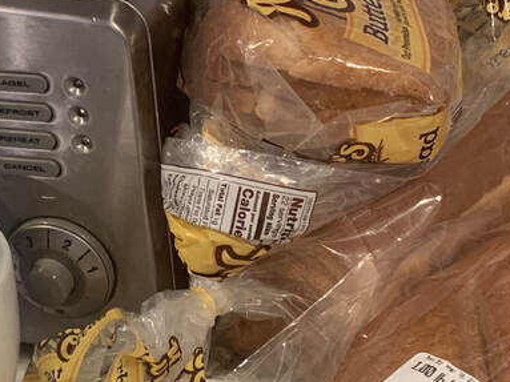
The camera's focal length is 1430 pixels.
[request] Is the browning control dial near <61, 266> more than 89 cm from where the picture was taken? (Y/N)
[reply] N.
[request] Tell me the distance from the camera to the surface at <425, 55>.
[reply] About 58.1 cm.
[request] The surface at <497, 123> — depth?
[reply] About 63.5 cm.
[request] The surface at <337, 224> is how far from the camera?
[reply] About 62.3 cm.
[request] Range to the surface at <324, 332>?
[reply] About 61.5 cm.
